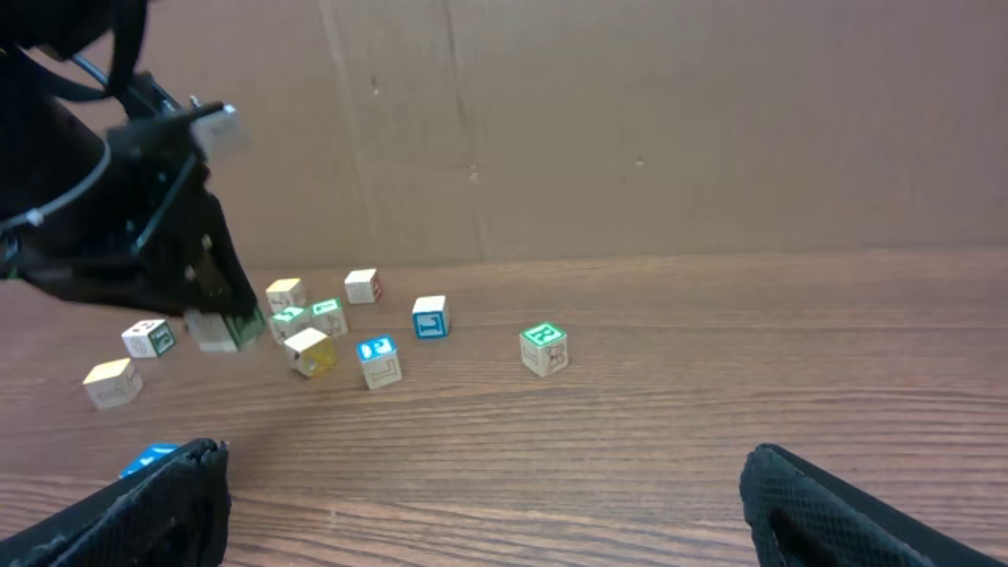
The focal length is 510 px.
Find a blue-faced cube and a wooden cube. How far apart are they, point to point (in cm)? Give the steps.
Blue-faced cube: at (375, 352), depth ≈ 43.3 cm
Wooden cube: at (114, 383), depth ≈ 45.1 cm
Offset in the image plane ≈ 24.1 cm
Depth offset = 45.1 - 43.3 = 1.8 cm
Total distance = √(offset in the image plane² + depth offset²) = √(24.1² + 1.8²) = 24.2 cm
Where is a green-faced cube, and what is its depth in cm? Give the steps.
Pixel: (544, 339)
Edge pixels: (541, 323), (546, 375)
Size in pixels = √((546 - 541)² + (375 - 323)²) = 52 px
Actual size ≈ 4.3 cm
Depth = focal length × actual size / size in pixels = 510 × 4.3 / 52 = 42.2 cm
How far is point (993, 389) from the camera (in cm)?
34.9
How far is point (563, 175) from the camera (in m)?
0.589
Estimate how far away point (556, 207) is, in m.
0.607
